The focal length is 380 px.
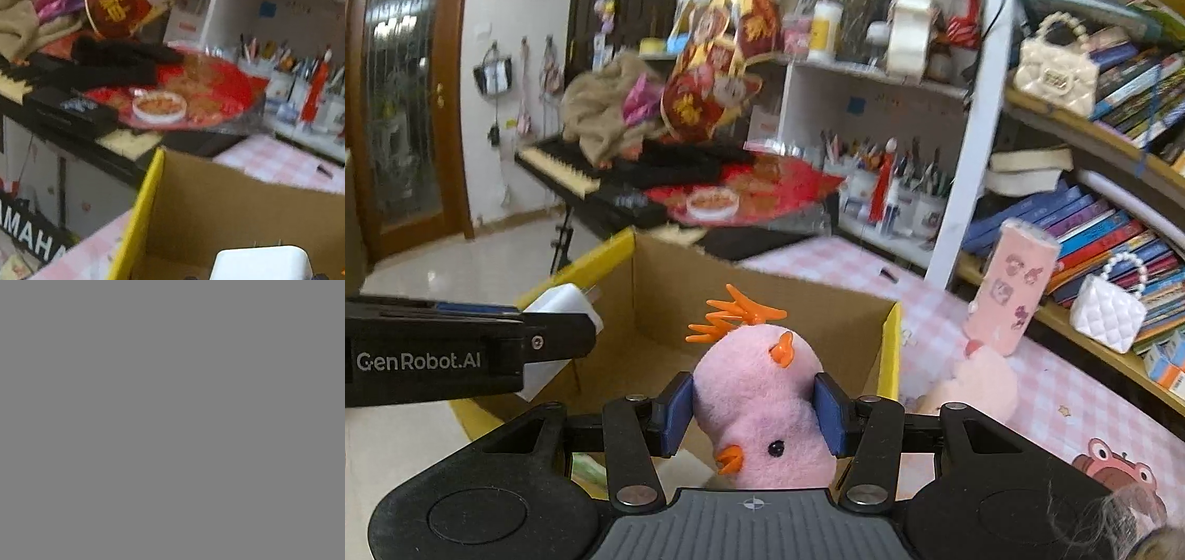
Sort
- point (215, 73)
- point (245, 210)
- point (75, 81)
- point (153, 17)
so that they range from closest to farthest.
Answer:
1. point (245, 210)
2. point (75, 81)
3. point (215, 73)
4. point (153, 17)

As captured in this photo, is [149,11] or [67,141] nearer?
[67,141]

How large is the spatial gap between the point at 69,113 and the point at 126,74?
0.17 metres

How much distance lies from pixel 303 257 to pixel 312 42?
2.812ft

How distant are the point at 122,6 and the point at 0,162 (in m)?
1.33

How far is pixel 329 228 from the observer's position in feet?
1.03

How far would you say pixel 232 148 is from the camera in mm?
627

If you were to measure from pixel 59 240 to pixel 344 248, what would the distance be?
0.76 meters

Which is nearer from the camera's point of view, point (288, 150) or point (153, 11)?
point (288, 150)

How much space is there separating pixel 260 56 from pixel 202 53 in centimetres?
17.4

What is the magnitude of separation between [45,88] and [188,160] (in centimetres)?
37.8

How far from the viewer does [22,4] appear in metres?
0.89

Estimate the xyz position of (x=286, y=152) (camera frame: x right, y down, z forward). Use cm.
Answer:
(20.4, 2.0, 65.6)

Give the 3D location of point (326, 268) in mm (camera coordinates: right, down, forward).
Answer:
(151, 128, 335)

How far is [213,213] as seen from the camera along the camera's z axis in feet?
1.07

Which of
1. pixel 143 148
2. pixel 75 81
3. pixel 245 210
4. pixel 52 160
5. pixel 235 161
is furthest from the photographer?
pixel 52 160

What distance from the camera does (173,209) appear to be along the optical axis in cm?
32.9

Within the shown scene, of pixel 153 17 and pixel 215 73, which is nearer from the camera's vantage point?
pixel 215 73

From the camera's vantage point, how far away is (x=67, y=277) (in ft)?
1.04

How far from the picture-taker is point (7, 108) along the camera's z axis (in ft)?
2.14

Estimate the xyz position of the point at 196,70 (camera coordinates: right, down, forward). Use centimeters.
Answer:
(4.4, -13.6, 73.6)

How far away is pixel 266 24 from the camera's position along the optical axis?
946 mm

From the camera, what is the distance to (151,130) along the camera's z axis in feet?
1.90
